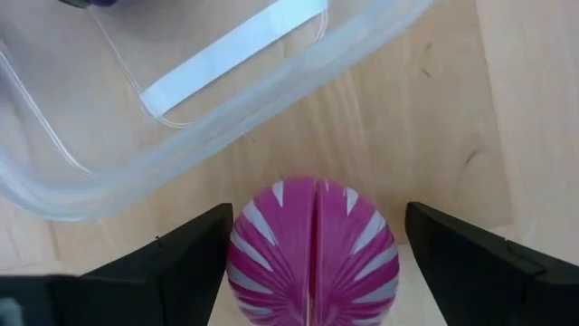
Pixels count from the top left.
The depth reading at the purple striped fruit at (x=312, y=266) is 77 millimeters.
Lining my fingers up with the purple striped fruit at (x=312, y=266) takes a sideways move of 5 millimeters to the left.
